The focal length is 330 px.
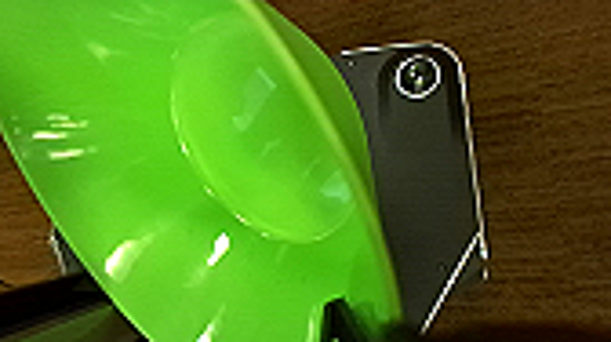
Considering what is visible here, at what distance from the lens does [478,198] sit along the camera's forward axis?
0.39 m

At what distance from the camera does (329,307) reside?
123mm

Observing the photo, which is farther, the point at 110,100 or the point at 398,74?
the point at 398,74

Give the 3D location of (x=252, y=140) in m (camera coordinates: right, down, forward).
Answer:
(-0.028, -0.017, 0.177)

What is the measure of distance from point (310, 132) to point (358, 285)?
75 millimetres

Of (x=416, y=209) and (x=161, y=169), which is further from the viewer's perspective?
(x=416, y=209)

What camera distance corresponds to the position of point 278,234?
186 mm

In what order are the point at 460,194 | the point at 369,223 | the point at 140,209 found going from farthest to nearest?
the point at 460,194 > the point at 140,209 > the point at 369,223

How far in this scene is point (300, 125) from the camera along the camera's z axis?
166 millimetres

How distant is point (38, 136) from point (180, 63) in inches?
3.38

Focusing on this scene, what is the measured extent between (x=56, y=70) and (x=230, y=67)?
89 millimetres

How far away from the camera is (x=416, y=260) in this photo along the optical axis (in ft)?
1.29

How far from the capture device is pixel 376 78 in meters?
0.45

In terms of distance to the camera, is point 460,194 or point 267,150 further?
point 460,194

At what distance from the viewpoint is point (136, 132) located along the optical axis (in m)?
0.18

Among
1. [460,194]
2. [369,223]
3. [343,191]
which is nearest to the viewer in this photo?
[369,223]

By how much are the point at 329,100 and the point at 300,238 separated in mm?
103

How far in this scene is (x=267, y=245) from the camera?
18.9cm

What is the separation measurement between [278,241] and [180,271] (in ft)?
0.19

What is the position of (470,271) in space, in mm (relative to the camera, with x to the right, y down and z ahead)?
(194, 118, 384)

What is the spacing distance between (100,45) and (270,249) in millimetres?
137

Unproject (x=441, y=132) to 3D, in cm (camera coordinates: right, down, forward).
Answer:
(17.2, -4.8, 41.3)

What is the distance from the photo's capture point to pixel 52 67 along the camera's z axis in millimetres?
165
